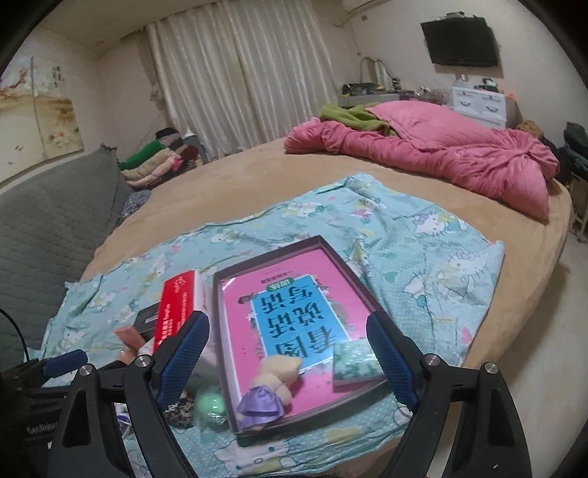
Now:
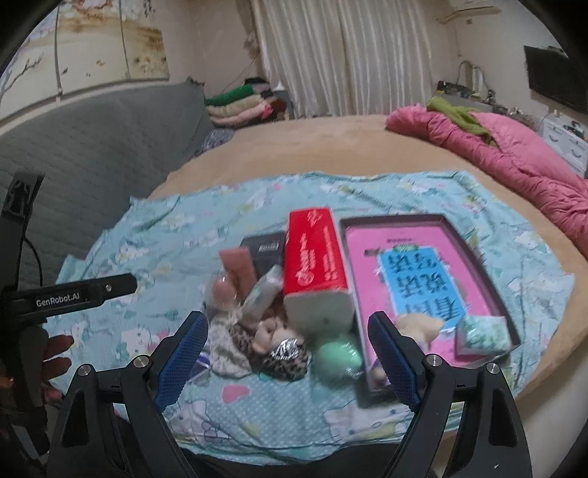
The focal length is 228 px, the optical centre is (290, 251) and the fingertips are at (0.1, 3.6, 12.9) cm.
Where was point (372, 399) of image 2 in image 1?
[250, 438]
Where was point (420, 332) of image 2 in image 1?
[273, 376]
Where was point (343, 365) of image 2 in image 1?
[210, 412]
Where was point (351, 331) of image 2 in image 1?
[217, 381]
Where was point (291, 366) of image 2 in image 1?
[178, 416]
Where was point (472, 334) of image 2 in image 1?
[341, 365]
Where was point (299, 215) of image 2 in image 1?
[169, 284]
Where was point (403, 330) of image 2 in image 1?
[259, 375]
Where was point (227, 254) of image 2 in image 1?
[119, 332]
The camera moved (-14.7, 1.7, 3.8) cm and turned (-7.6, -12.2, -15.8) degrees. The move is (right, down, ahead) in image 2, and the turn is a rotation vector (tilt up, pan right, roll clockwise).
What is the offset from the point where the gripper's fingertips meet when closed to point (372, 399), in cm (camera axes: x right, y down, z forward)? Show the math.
In image 1: (250, 438)
Lens distortion: too large to triangulate
Depth ≈ 19.9 cm
Right of the camera ≈ 9.1 cm
Down from the camera ≈ 16.3 cm
From the fingertips = (right, down, depth) − fingertips = (9.1, 16.3, 19.9) − (0.1, 3.6, 12.9) = (9.0, 12.7, 7.0) cm
Between the fingers? no
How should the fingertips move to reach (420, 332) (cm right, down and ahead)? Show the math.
In image 1: (273, 376)
Lens distortion: too large to triangulate
Depth ≈ 21.3 cm
Right of the camera ≈ 14.6 cm
Down from the camera ≈ 9.1 cm
From the fingertips = (right, down, depth) − fingertips = (14.6, 9.1, 21.3) − (0.1, 3.6, 12.9) = (14.5, 5.5, 8.4) cm
Between the fingers? no
